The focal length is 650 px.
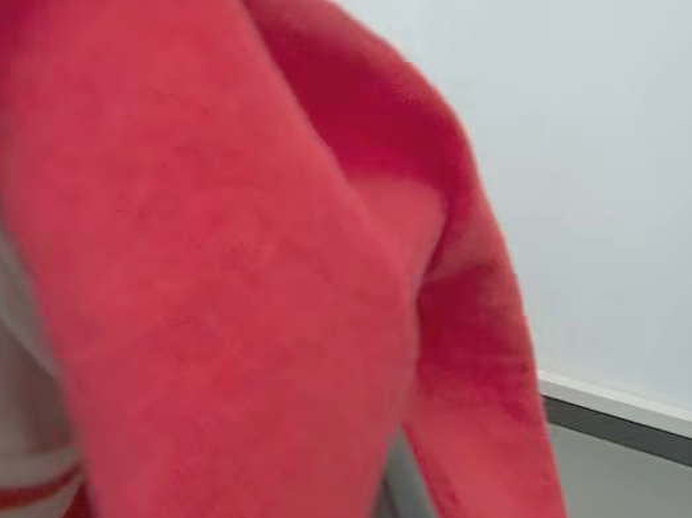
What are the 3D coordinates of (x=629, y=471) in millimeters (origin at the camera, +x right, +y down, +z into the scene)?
(298, 225, 704)

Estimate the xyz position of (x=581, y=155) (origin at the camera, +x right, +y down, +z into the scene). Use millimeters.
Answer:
(217, -97, 616)

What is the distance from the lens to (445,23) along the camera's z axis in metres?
0.62

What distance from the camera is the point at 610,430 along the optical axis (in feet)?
2.47

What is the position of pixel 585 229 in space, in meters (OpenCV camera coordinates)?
(0.233, -0.030, 0.651)

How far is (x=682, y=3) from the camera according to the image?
510 mm

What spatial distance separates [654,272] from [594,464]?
0.23m

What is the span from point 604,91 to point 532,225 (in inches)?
6.17

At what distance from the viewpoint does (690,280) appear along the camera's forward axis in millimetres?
621

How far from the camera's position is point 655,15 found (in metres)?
0.52

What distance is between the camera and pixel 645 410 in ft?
2.31

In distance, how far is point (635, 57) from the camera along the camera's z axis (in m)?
0.55

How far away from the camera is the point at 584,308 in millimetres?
699

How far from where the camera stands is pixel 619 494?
0.68 m
